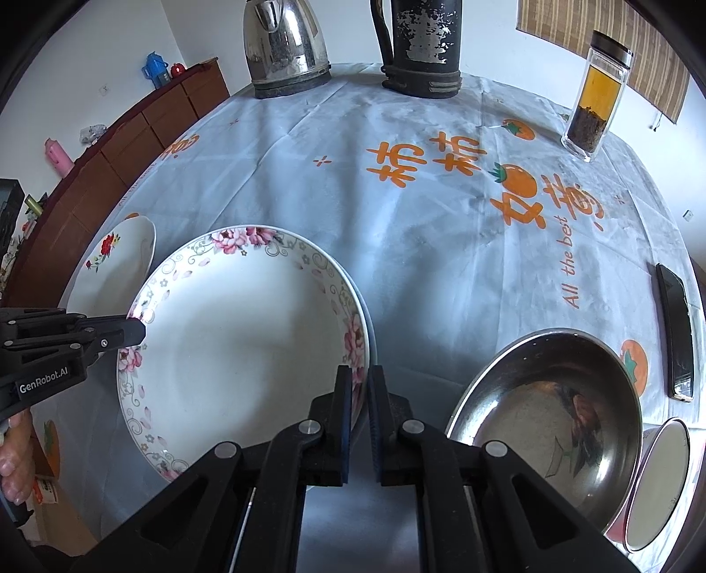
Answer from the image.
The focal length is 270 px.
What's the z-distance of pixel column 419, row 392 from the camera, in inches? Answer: approximately 6.2 inches
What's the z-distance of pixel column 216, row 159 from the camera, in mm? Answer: approximately 303 millimeters
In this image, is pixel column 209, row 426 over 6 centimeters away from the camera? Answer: yes
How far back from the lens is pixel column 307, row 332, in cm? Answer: approximately 16.6 centimeters
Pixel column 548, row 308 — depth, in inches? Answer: approximately 6.8 inches
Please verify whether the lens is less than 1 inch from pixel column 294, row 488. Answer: no
